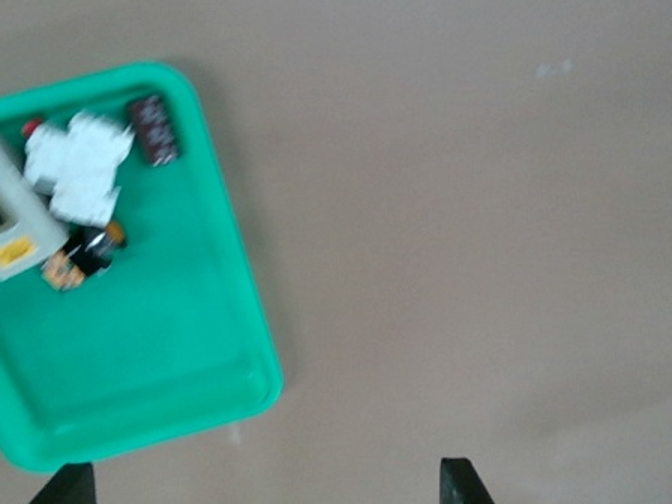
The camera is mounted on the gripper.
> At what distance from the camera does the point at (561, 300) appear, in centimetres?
60.8
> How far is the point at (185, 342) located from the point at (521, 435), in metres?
0.401
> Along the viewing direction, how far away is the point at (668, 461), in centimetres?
74.5
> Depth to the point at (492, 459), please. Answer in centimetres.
68.4
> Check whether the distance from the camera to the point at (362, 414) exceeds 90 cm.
No
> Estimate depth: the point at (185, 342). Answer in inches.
21.2
